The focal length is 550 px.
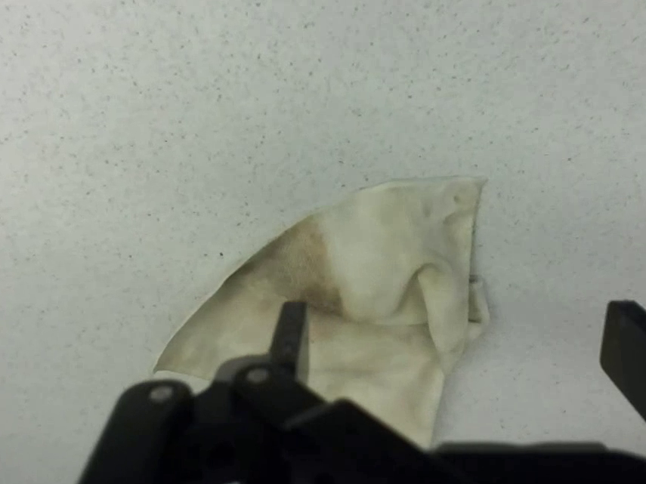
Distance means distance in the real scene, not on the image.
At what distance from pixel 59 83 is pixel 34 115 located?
0.100 feet

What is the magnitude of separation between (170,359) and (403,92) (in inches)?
11.36

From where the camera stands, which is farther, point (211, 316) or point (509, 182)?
point (211, 316)

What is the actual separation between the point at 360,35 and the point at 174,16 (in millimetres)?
117

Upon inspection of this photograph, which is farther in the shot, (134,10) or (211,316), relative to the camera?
(211,316)

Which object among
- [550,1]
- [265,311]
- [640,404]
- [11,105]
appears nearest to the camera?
[640,404]

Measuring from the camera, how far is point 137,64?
1.195 feet

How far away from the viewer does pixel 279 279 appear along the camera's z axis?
42.9cm

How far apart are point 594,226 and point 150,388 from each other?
0.380m

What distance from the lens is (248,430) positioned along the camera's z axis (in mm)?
113

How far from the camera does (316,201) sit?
1.327 feet

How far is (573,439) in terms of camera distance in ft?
1.668

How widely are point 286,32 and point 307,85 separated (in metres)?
0.035

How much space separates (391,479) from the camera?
3.14 inches

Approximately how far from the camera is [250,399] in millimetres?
109

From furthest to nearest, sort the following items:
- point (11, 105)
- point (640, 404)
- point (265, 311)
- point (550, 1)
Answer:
1. point (265, 311)
2. point (11, 105)
3. point (550, 1)
4. point (640, 404)

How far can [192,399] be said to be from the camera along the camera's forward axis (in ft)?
0.370

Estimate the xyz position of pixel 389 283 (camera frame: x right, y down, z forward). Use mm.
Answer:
(50, 31, 409)

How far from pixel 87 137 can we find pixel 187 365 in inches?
7.92

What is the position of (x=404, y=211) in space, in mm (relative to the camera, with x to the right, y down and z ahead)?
(58, -22, 390)

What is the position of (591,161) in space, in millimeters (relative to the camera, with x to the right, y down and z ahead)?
(190, -57, 384)

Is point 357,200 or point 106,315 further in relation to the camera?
point 106,315

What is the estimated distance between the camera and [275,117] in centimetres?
37.7
